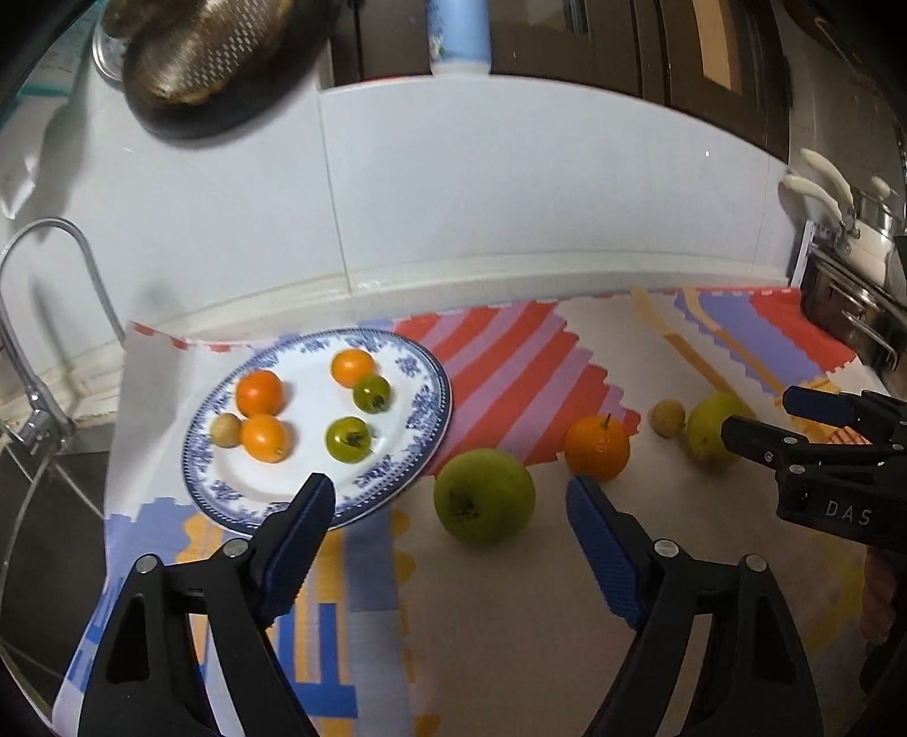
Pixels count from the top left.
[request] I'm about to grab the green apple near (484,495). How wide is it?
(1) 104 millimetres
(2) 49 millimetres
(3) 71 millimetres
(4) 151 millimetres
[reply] 2
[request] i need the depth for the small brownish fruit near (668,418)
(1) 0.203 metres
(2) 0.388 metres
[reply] 1
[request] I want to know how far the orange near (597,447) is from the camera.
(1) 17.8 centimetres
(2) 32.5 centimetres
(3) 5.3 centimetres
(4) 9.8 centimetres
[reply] 1
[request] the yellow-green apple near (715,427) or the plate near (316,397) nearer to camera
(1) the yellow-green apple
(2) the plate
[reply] 1
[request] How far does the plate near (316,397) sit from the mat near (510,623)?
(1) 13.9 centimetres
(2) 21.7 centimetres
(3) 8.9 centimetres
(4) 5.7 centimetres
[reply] 2
